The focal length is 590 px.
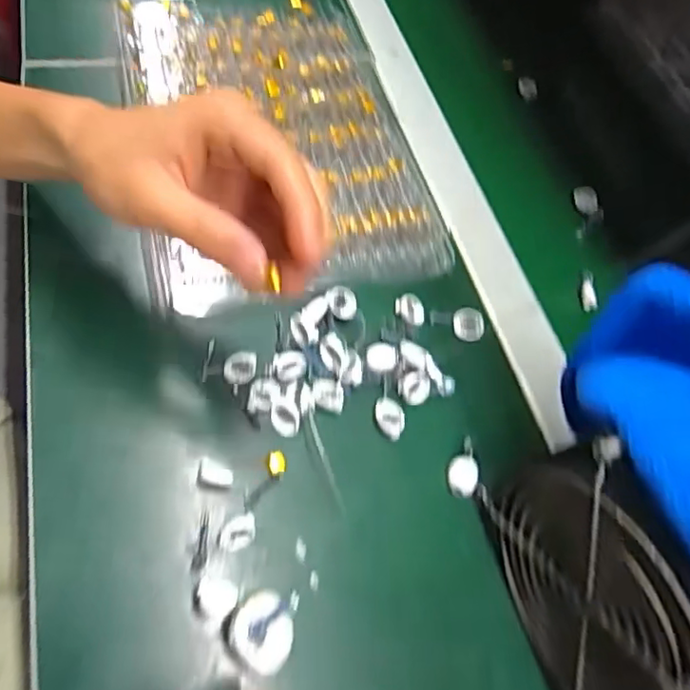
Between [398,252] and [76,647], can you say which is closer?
[76,647]

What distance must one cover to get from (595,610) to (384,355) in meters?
0.156

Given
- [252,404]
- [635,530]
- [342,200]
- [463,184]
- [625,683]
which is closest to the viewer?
[635,530]

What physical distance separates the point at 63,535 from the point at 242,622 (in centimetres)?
9.8

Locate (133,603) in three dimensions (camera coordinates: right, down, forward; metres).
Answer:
(-0.103, 0.118, 0.301)

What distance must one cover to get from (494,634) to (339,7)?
0.463 m

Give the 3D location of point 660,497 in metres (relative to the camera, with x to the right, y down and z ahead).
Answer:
(0.116, 0.052, 0.260)

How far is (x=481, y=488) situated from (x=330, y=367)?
0.106 meters

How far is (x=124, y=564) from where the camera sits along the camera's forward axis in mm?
305

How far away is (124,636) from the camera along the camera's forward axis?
0.295m

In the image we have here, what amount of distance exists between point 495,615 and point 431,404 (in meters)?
0.109

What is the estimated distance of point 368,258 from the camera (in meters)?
0.404

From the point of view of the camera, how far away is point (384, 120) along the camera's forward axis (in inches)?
17.01

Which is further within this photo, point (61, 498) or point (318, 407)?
point (318, 407)

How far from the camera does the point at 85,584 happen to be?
0.297 meters

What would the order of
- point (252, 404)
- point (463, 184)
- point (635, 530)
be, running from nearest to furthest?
point (635, 530) → point (252, 404) → point (463, 184)

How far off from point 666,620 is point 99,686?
236 millimetres

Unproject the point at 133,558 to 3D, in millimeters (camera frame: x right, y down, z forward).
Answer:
(-107, 101, 308)

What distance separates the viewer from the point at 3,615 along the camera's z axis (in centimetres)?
42.8

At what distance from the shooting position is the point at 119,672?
0.290 m

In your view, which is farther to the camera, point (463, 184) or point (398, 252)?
point (463, 184)

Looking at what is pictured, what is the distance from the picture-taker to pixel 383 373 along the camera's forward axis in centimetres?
38.0

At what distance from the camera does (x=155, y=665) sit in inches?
11.60
